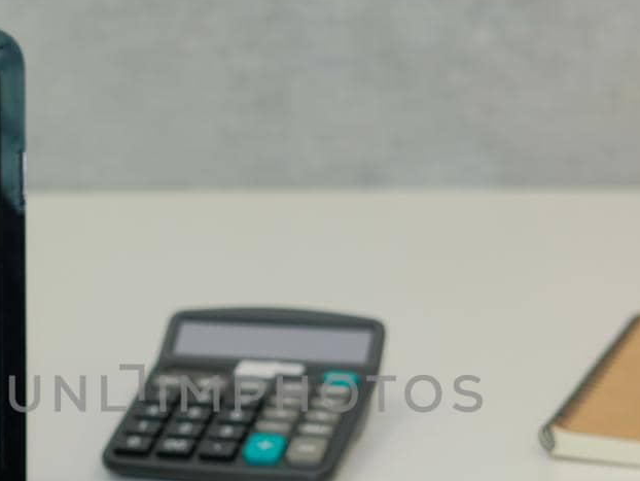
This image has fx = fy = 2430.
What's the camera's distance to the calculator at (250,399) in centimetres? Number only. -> 117.1
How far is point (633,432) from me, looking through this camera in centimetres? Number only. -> 113.0
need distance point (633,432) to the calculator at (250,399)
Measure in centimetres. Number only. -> 18.3
